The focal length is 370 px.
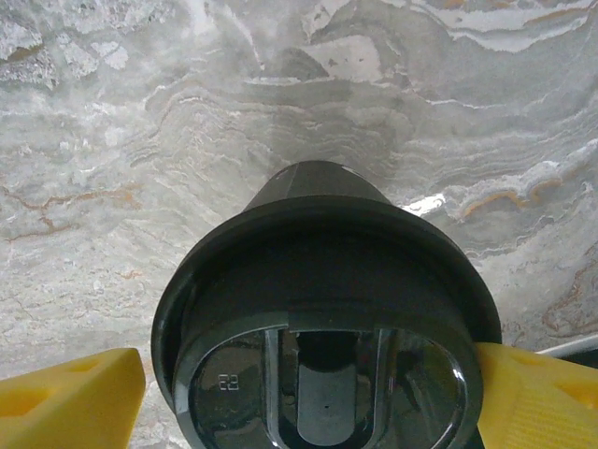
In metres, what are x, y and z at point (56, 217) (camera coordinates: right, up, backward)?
(-0.138, 0.004, -0.204)

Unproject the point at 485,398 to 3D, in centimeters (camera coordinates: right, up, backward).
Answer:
(4.3, -4.1, -8.5)

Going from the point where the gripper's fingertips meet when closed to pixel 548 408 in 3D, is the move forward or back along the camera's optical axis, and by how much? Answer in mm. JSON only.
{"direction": "back", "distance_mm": 30}

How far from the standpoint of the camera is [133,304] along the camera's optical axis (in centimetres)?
22.3

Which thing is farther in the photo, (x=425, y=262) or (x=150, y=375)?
(x=150, y=375)

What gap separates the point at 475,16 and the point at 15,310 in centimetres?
30.4

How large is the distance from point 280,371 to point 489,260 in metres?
0.164

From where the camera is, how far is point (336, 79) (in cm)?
17.1

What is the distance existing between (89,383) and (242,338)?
0.032 m

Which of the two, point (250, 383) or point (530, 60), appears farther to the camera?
point (530, 60)

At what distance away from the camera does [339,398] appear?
0.082m

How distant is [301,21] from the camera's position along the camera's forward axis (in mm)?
162

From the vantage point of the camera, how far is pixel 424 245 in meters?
0.086

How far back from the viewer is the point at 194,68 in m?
0.172

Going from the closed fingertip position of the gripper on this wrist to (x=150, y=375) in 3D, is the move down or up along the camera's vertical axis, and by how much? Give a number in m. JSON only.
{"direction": "down", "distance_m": 0.067}

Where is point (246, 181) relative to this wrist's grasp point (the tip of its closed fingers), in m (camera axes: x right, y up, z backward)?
(-0.029, 0.058, -0.098)

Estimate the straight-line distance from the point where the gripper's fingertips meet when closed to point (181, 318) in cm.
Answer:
3.3

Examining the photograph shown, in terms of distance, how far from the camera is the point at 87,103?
180 mm

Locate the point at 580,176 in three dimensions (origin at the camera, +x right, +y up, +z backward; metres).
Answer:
(0.141, 0.024, -0.182)

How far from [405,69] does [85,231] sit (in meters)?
0.191

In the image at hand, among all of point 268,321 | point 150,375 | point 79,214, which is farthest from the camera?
point 150,375

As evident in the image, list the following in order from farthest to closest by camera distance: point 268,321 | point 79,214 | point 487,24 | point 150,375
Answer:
point 150,375 → point 79,214 → point 487,24 → point 268,321

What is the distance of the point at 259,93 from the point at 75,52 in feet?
0.293

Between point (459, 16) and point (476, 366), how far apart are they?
15.0 cm

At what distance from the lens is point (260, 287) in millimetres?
76

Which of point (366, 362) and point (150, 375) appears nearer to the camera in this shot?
point (366, 362)

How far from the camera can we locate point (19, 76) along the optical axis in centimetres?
17.7
